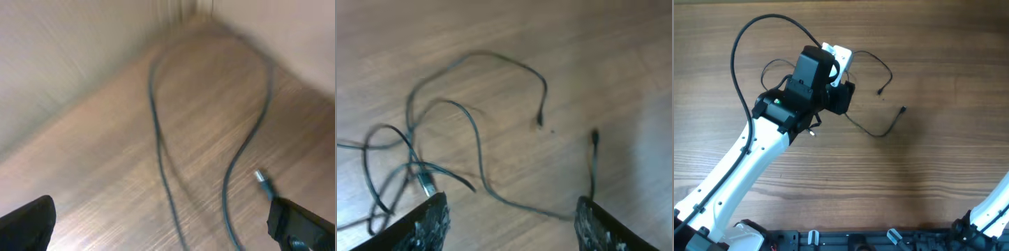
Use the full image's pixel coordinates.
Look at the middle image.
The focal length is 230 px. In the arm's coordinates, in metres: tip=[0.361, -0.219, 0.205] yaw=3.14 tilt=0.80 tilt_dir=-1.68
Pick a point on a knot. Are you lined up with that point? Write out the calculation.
Knot: at (406, 164)
Spot straight below the gripper: (495, 205)
Error right in the picture ≈ -0.120 m
Error up in the picture ≈ 0.050 m
Picture right, in the arm's axes = (cos(yaw), sin(yaw)) = (cos(3.14), sin(3.14)) = (-1.000, 0.002)
Picture up, in the arm's axes = (-sin(yaw), cos(yaw)) = (-0.002, -1.000)
Move = error right × picture right + error up × picture up = -0.120 × (-1.000, 0.002) + 0.050 × (-0.002, -1.000) = (0.120, -0.050) m
Goal = tip + move = (0.361, -0.219) + (0.120, -0.050) = (0.481, -0.269) m
Length of the move = √(0.120² + (-0.050)²) = 0.130 m
Lined up (within 0.02 m)? 0.130 ≥ 0.02, so no
